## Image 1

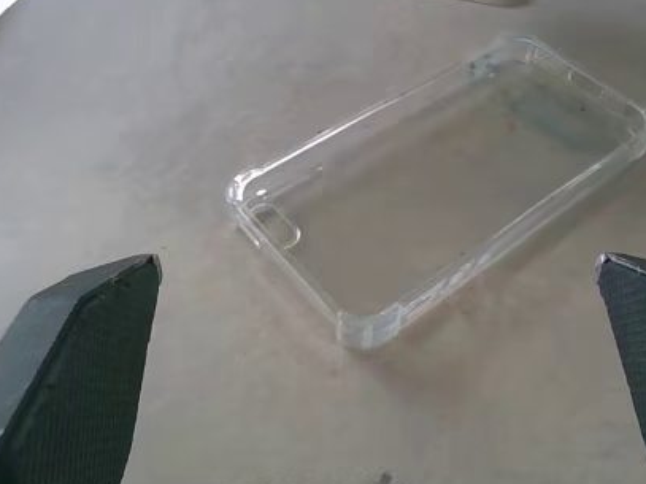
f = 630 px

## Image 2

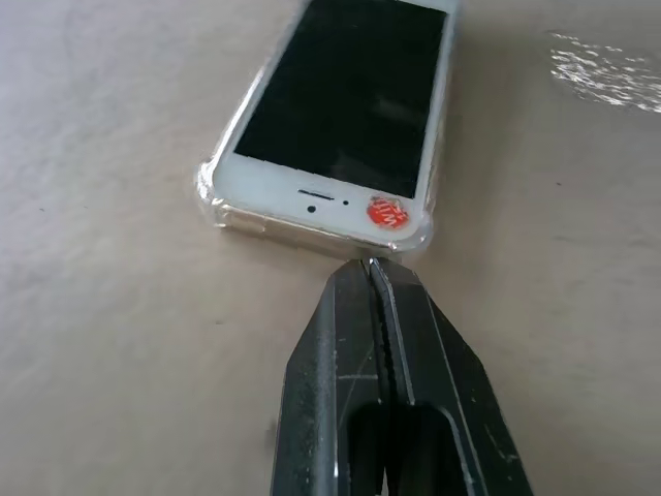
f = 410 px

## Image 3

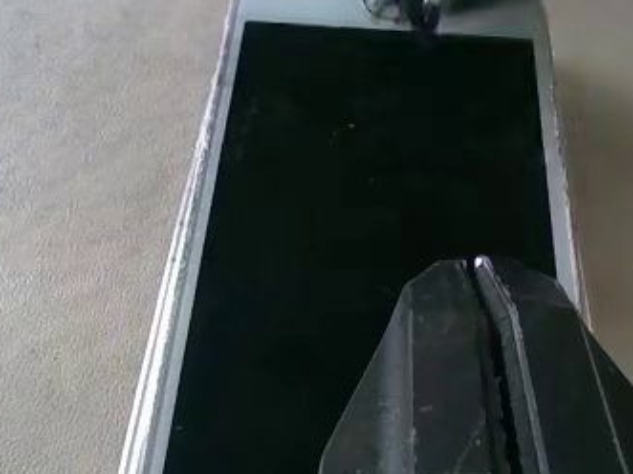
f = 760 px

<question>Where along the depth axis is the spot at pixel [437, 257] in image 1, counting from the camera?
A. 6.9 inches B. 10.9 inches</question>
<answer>A</answer>
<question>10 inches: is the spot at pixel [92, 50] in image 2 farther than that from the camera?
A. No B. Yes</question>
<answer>A</answer>
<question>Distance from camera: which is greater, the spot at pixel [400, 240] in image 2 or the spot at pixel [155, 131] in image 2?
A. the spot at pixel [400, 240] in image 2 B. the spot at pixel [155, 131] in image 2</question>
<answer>B</answer>
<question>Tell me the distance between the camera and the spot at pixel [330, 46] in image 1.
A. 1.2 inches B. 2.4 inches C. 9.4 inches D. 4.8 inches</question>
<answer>C</answer>
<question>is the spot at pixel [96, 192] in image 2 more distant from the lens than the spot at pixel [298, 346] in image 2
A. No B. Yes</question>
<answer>B</answer>
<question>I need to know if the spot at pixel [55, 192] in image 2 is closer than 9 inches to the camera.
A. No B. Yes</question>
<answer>B</answer>
